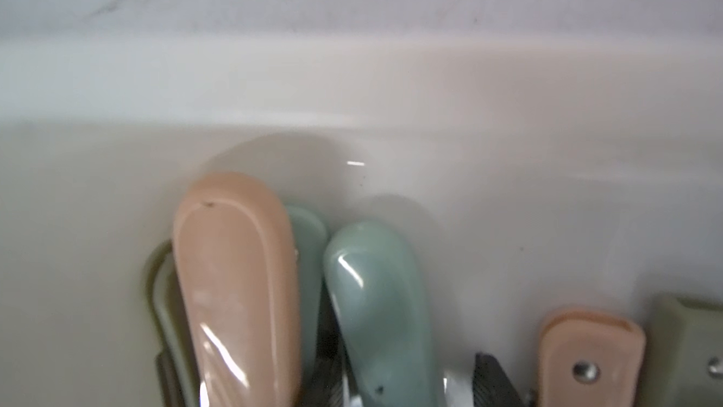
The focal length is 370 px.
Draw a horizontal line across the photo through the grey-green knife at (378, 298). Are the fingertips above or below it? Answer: Below.
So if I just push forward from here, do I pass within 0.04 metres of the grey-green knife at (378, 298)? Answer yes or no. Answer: Yes.
